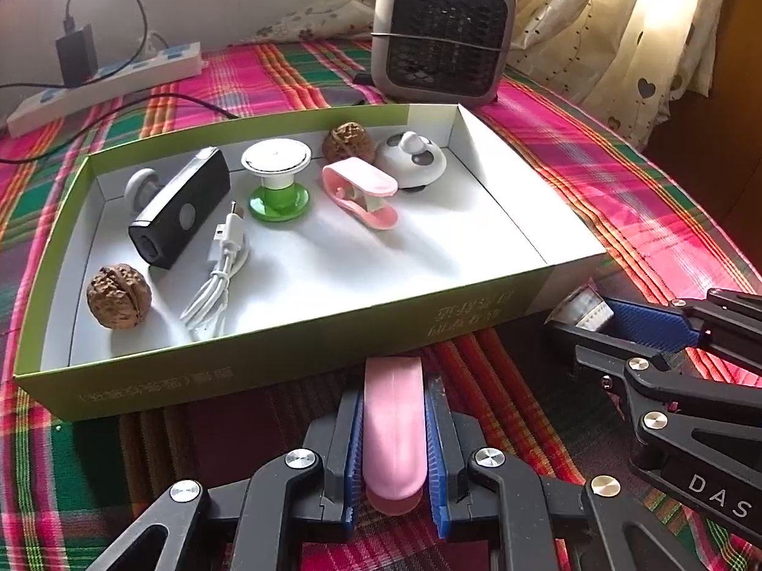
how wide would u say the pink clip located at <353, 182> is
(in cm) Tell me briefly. 2.6 centimeters or so.
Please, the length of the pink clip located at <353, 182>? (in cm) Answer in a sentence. That's around 4.4 centimeters.
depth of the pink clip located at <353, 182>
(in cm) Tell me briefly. Around 17.5 centimeters.
